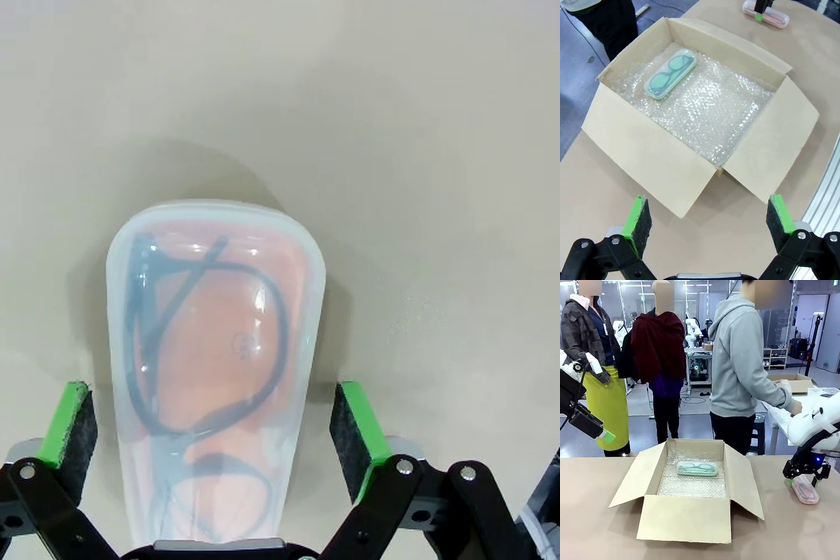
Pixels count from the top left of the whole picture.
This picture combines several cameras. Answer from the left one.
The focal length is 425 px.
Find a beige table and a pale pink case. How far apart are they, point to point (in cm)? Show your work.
Beige table: at (431, 172), depth: about 12.8 cm
Pale pink case: at (215, 350), depth: about 13.6 cm
Offset in the image plane: about 9.2 cm
Depth offset = 13.6 - 12.8 = 0.8 cm
Total distance = sqrt(offset in the image plane^2 + depth offset^2) = sqrt(9.2^2 + 0.8^2) = 9.2 cm
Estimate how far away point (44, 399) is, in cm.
15.8
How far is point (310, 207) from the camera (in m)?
0.133
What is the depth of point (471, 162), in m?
0.127
